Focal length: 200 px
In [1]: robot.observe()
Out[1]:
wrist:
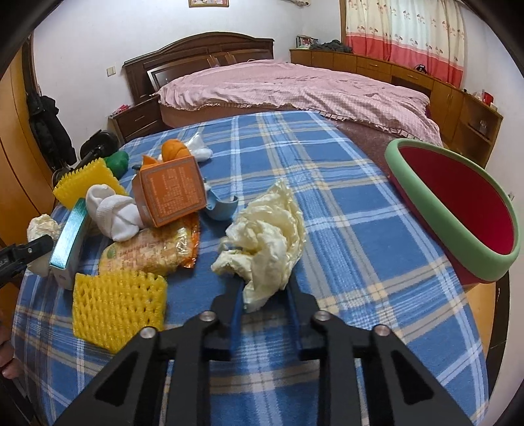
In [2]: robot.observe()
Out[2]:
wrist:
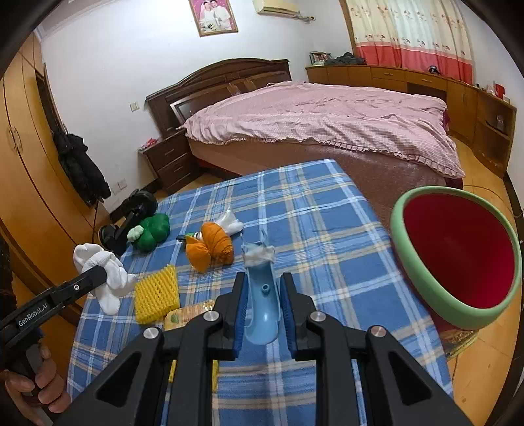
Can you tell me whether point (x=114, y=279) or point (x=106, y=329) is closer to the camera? point (x=114, y=279)
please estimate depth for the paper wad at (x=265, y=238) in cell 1 104 millimetres
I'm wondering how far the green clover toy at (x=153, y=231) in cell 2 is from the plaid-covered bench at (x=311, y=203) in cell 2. 293 millimetres
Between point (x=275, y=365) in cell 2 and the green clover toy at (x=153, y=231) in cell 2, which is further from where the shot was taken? the green clover toy at (x=153, y=231) in cell 2
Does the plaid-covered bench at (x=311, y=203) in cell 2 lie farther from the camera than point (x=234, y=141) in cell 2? no
